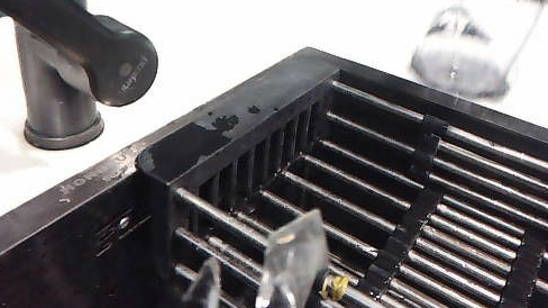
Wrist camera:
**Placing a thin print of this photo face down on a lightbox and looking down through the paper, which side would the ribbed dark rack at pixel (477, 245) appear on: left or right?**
left

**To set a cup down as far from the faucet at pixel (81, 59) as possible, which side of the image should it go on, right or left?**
right

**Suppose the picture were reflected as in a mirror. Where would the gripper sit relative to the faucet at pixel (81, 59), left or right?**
left

